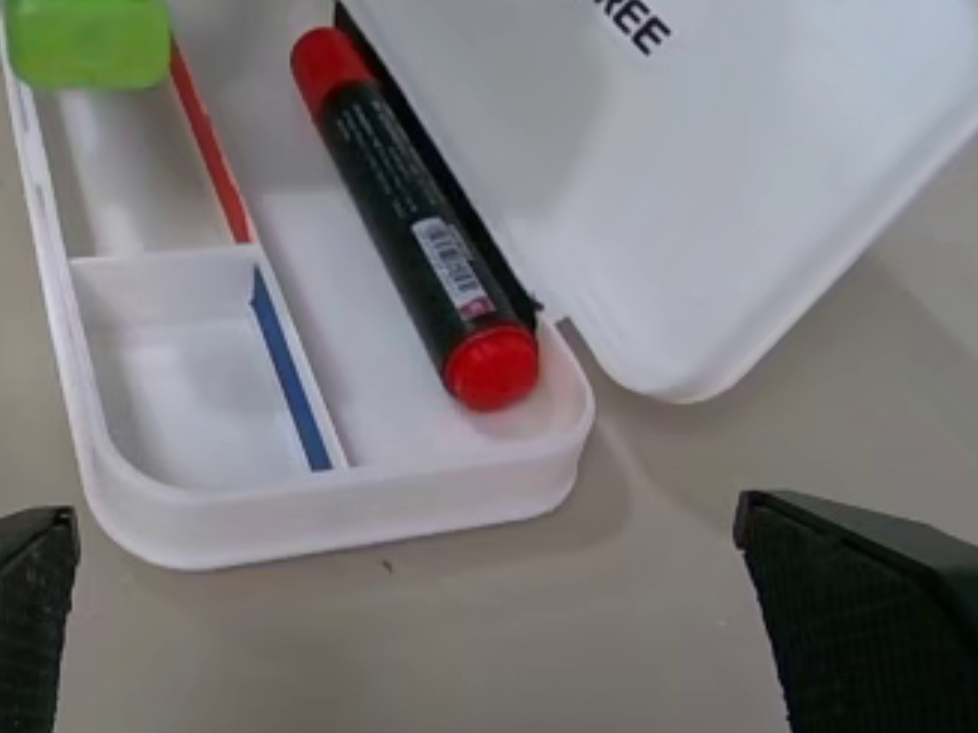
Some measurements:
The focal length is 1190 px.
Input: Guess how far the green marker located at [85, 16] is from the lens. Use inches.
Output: 7 in
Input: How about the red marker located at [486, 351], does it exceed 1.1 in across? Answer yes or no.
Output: No
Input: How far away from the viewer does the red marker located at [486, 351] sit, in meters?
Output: 0.21 m
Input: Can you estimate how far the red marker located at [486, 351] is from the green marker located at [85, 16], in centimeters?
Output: 9 cm
